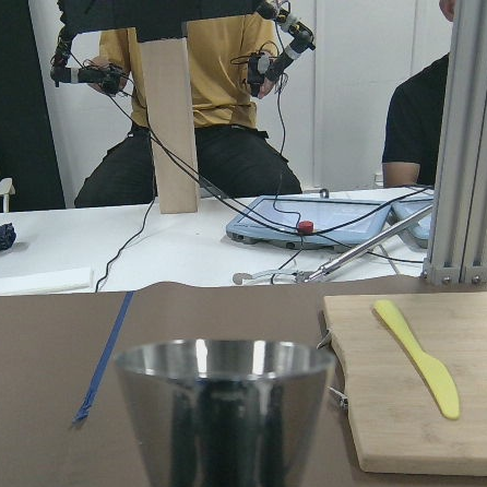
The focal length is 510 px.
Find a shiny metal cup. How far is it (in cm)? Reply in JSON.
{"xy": [224, 450], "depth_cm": 19.9}
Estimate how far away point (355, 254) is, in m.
0.89
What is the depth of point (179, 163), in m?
1.20
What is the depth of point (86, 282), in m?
0.94
